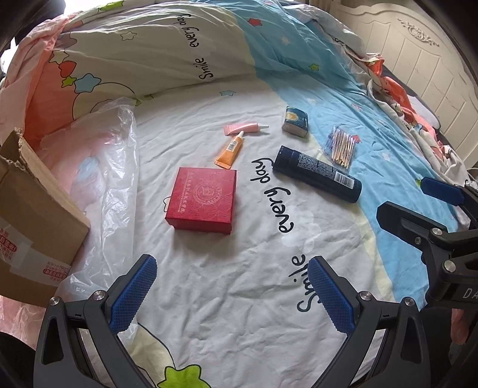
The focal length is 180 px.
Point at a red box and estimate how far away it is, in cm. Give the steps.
Pixel: (201, 201)
Opposite edges: (171, 196), (233, 202)
Apparent size = √((233 − 171)² + (202 − 196)²) = 62 px
Physical size ≈ 6.8 cm
Distance = focal length × physical size ÷ apparent size = 180 × 6.8 ÷ 62 = 19.7 cm
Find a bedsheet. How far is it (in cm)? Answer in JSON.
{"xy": [231, 311], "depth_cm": 17.0}
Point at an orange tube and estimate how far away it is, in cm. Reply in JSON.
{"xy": [226, 158], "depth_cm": 25.6}
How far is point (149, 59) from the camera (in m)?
0.272
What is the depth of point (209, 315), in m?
0.166
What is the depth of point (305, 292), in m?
0.179
